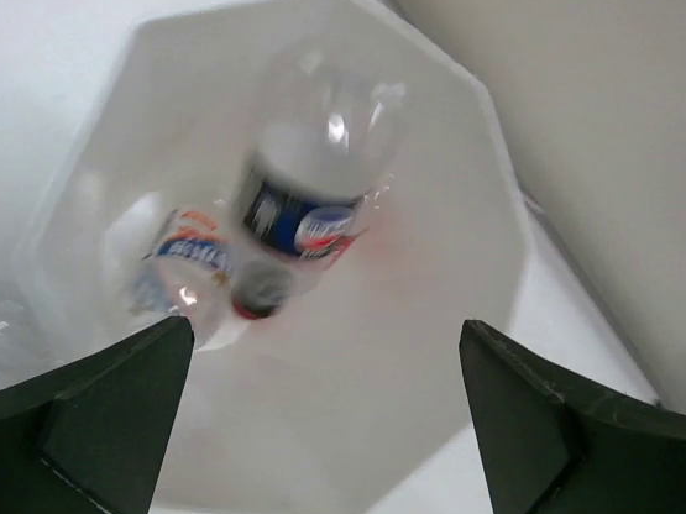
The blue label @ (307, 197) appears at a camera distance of 29.4 cm.
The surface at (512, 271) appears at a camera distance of 25.7 cm.
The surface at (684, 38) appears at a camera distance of 42.7 cm.
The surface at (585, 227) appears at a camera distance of 66.2 cm.
